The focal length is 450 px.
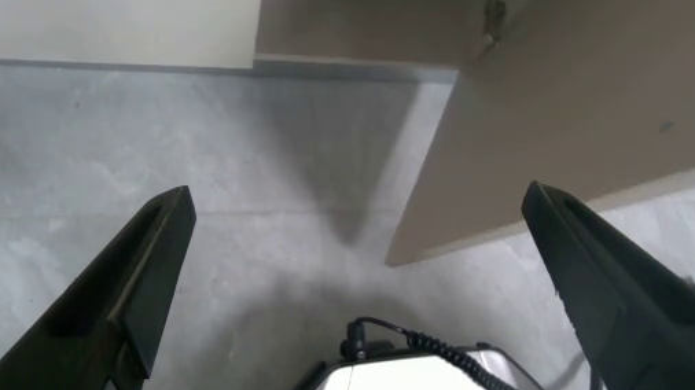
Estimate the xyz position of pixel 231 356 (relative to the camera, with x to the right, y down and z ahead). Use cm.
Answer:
(-19.0, 26.4, 71.2)

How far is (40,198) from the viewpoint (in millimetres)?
686

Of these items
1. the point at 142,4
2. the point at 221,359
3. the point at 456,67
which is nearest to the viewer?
the point at 142,4

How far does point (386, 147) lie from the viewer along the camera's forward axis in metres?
0.884

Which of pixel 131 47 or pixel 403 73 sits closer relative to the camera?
pixel 131 47

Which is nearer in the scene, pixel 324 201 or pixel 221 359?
pixel 221 359

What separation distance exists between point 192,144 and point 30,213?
0.273m

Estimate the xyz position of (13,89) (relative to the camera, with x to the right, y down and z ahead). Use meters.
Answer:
(-0.544, -0.171, 0.710)

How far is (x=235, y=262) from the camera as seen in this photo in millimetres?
751

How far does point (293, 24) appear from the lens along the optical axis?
0.739m

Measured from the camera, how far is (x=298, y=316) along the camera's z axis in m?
0.758

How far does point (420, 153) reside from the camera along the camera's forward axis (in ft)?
2.957

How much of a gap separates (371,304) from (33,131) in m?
0.633

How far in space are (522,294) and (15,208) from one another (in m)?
0.902

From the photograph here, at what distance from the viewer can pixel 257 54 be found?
704 mm

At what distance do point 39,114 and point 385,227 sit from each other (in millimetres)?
617

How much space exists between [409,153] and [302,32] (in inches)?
12.16

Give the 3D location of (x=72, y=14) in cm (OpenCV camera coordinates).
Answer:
(-34.3, -22.5, 55.3)

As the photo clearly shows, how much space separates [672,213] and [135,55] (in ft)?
3.761

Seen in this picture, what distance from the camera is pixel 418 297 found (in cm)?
82.6

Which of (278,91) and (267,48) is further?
(278,91)

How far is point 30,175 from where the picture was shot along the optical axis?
690mm

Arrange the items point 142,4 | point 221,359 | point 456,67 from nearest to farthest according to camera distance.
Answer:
point 142,4
point 221,359
point 456,67
